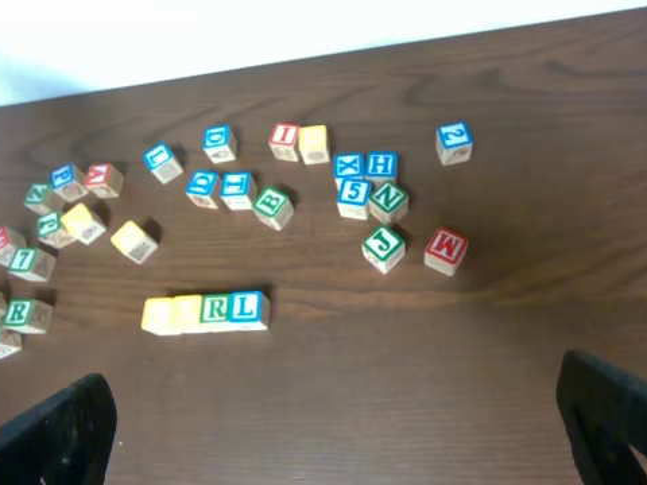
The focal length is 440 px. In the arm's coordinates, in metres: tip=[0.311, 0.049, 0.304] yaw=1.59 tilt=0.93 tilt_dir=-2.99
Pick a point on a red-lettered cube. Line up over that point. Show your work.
Red-lettered cube: pixel (448, 247)
Where the gripper would land: (388, 454)
Error right in the image ~ 0.067 m
Error up in the image ~ 0.171 m
Image right, in the arm's axes = (cos(yaw), sin(yaw)) = (cos(1.59), sin(1.59)) = (-0.019, 1.000)
Image up, in the arm's axes = (-sin(yaw), cos(yaw)) = (-1.000, -0.019)
Move = error right * image right + error up * image up = 0.067 * (-0.019, 1.000) + 0.171 * (-1.000, -0.019) = (-0.172, 0.064) m
New position = tip + move = (0.311, 0.049) + (-0.172, 0.064) = (0.139, 0.113) m
Length of the move = sqrt((-0.172)**2 + 0.064**2) = 0.184 m
Lined up before moving (within 0.02 m)? 0.184 >= 0.02, so no
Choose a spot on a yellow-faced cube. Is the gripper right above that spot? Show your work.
Yellow-faced cube: pixel (132, 241)
Where the gripper would land: (388, 454)
Error right in the image ~ -0.258 m
Error up in the image ~ 0.205 m
Image right, in the arm's axes = (cos(yaw), sin(yaw)) = (cos(1.59), sin(1.59)) = (-0.019, 1.000)
Image up, in the arm's axes = (-sin(yaw), cos(yaw)) = (-1.000, -0.019)
Move = error right * image right + error up * image up = -0.258 * (-0.019, 1.000) + 0.205 * (-1.000, -0.019) = (-0.200, -0.262) m
New position = tip + move = (0.311, 0.049) + (-0.200, -0.262) = (0.111, -0.213) m
Length of the move = sqrt((-0.200)**2 + (-0.262)**2) = 0.330 m
Lined up (within 0.02 m)? 0.330 >= 0.02, so no
